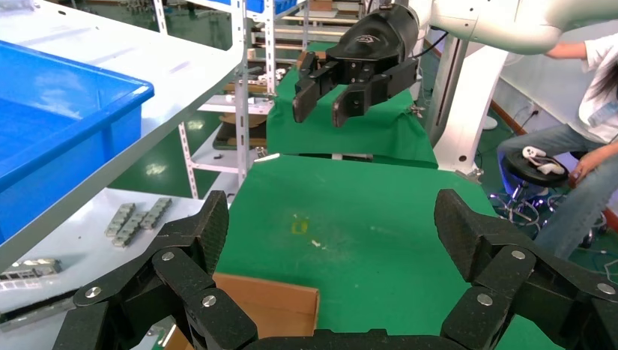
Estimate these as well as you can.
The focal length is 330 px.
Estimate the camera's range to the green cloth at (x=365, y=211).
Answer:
The camera is 72.0 cm from the green cloth at (x=365, y=211).
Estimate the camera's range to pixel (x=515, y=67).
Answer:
The camera is 345.4 cm from pixel (x=515, y=67).
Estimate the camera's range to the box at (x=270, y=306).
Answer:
The camera is 50.3 cm from the box at (x=270, y=306).
